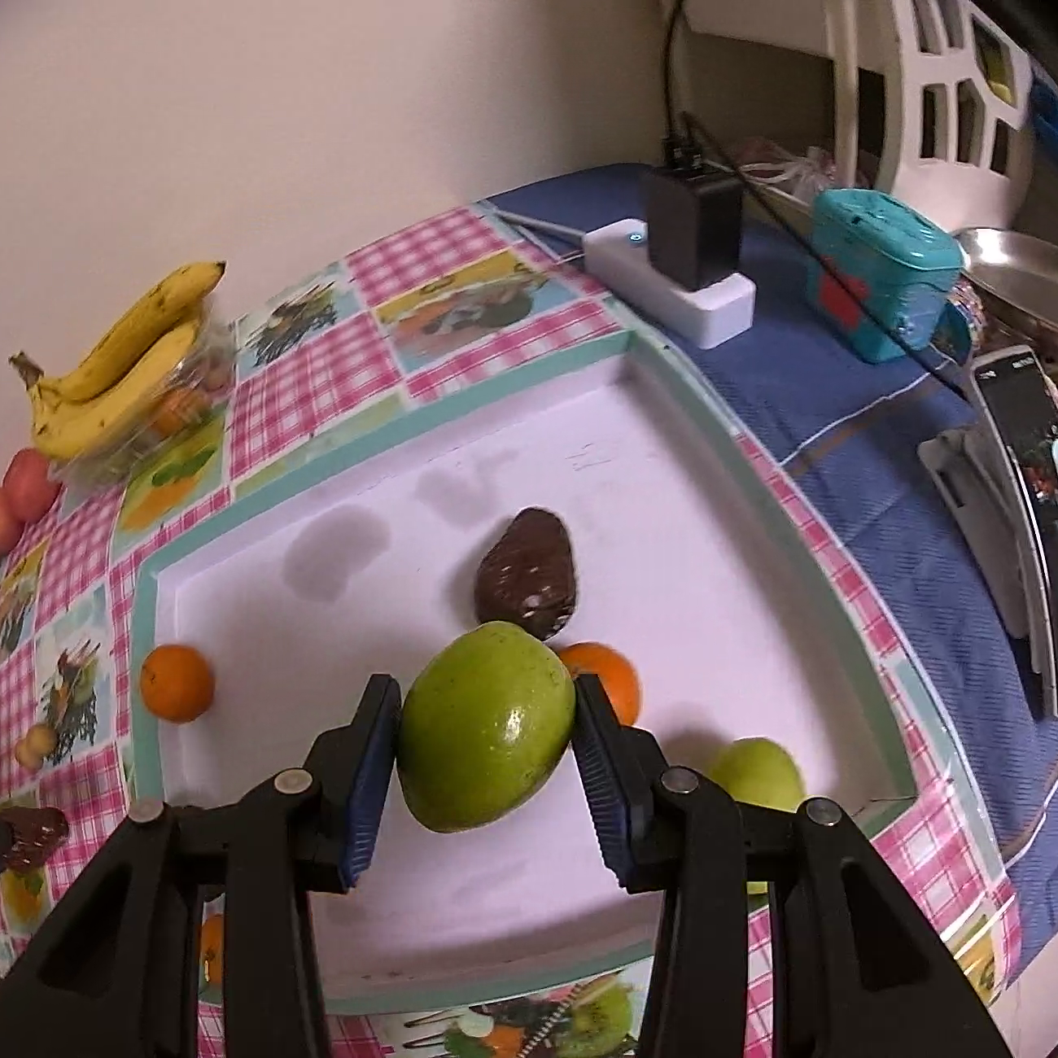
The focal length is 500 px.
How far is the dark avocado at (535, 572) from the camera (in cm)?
18.0
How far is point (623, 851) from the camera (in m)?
0.067
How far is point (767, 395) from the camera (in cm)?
21.3
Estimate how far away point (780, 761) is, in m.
0.119
